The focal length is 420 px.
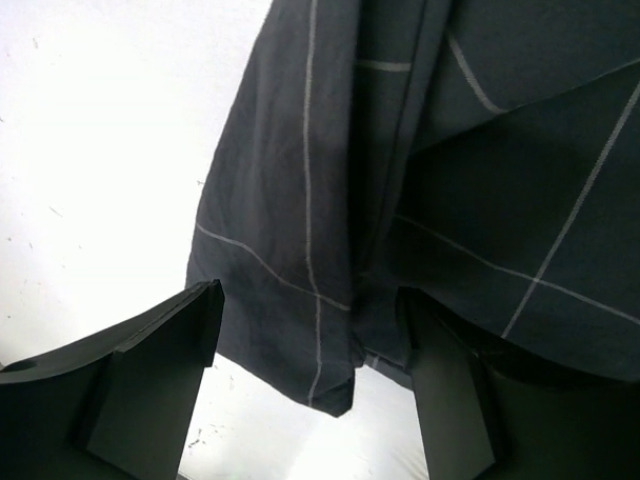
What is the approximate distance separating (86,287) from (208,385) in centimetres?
10.6

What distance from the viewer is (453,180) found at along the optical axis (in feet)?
0.414

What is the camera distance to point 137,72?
173 millimetres

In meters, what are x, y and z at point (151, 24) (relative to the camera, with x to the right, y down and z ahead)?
(-0.065, -0.083, 0.159)

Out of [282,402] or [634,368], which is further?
[282,402]

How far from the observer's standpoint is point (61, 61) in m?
0.189

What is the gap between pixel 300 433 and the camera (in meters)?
0.247

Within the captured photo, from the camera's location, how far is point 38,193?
0.250 meters

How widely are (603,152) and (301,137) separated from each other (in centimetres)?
8.0

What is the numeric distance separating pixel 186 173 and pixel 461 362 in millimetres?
147

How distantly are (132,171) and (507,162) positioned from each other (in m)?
0.169

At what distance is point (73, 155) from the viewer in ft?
0.714

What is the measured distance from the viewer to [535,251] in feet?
0.417

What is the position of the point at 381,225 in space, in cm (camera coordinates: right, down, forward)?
(1.9, -0.4, 12.5)

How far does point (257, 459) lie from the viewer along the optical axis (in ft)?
0.948

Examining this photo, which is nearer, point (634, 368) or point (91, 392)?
point (91, 392)

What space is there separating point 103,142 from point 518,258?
0.191m

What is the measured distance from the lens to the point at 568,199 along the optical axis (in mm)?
117

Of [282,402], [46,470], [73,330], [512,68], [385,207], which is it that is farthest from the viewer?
[73,330]

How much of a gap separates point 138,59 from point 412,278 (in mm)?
140

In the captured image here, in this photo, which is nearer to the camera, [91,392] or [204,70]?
[91,392]

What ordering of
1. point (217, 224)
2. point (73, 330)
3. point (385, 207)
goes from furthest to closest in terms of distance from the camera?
point (73, 330), point (217, 224), point (385, 207)

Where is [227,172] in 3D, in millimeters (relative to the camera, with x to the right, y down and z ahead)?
(-30, -22, 137)
